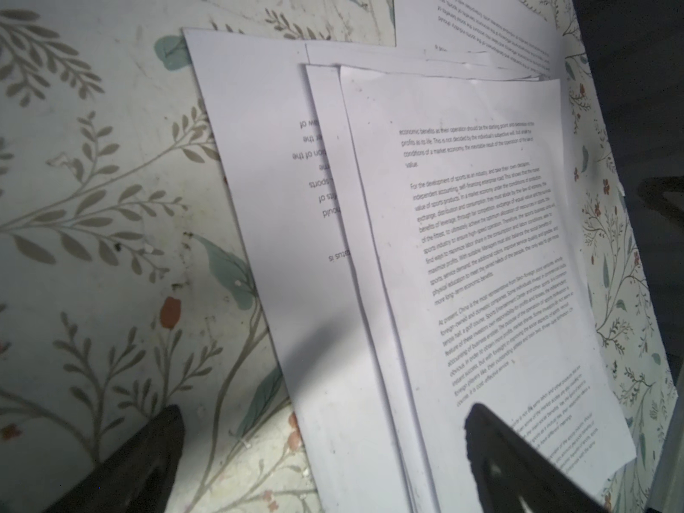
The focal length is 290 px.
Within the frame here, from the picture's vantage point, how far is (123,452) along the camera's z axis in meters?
0.07

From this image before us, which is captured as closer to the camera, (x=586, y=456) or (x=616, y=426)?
(x=586, y=456)

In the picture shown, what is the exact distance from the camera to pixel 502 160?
0.684 ft

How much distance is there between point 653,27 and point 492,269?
0.35 m

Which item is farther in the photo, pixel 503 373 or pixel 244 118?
pixel 503 373

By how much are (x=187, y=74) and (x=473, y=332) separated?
0.617ft

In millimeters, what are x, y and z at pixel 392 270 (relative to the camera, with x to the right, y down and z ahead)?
(25, 7, 147)

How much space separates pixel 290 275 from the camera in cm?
11.9

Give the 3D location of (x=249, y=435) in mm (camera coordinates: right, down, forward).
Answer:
(-35, 63, 107)

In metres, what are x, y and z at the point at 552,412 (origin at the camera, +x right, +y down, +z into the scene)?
(0.152, 0.106, 0.220)

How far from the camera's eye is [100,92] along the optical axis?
88 mm

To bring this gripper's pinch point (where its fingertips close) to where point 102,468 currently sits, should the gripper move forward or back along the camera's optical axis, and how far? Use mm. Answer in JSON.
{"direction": "back", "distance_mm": 30}

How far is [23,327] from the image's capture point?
75 mm

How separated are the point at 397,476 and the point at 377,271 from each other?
9.4 cm

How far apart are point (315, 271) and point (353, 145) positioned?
0.196ft

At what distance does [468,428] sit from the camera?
9.7 cm

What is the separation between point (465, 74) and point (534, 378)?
19.9 centimetres

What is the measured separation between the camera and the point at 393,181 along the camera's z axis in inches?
5.99

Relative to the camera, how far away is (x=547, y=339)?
0.22m

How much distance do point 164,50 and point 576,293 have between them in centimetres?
30.6

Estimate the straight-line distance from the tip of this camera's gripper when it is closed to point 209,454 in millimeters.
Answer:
43

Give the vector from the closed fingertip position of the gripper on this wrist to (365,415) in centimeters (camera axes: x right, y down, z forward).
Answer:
(1.7, 1.8, 4.1)

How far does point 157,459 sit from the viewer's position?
77mm

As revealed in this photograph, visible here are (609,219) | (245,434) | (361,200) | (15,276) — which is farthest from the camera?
(609,219)

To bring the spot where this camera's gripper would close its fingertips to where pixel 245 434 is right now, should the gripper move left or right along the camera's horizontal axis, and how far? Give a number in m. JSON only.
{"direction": "left", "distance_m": 0.029}

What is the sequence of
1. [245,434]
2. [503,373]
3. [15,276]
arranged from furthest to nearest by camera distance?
1. [503,373]
2. [245,434]
3. [15,276]

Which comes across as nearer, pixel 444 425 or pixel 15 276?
pixel 15 276
